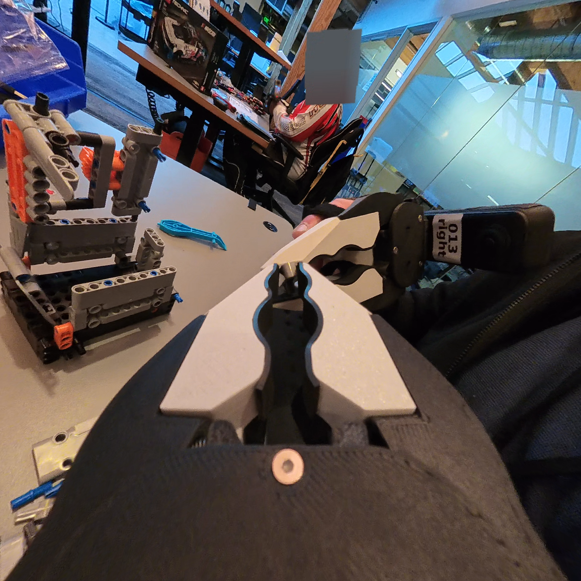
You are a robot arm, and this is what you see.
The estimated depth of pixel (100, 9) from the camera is 3.976 meters.
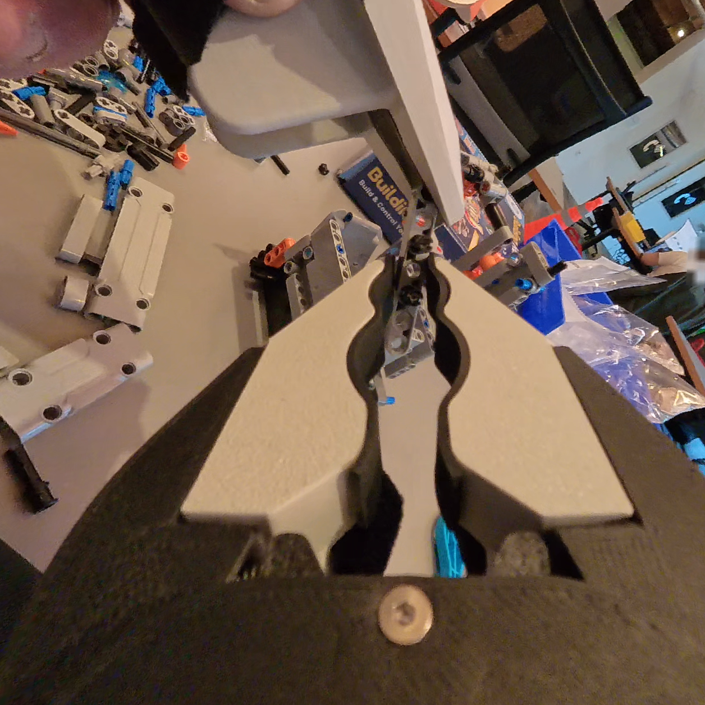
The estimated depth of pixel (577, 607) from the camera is 0.051 meters.
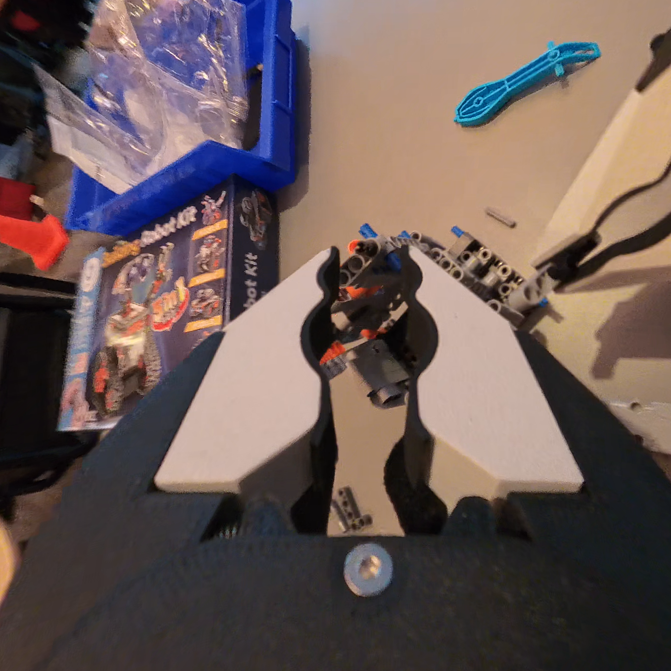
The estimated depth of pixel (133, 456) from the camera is 0.073 meters.
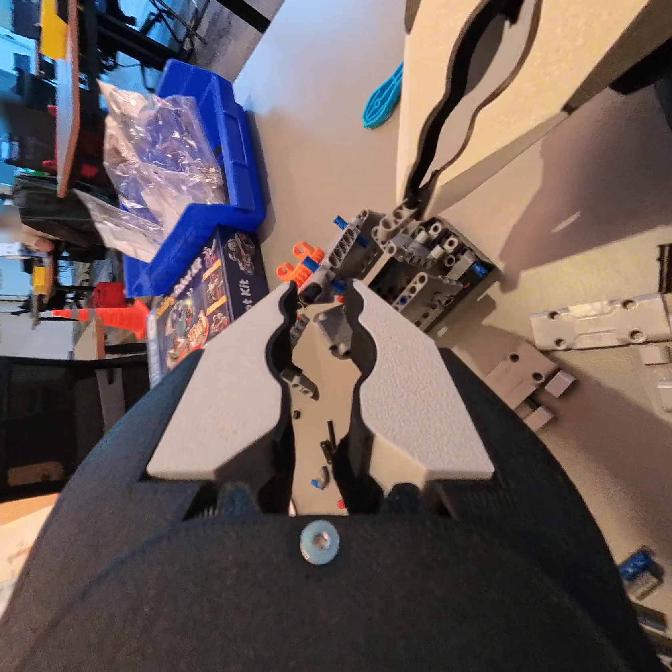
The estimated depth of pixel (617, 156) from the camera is 0.177 meters.
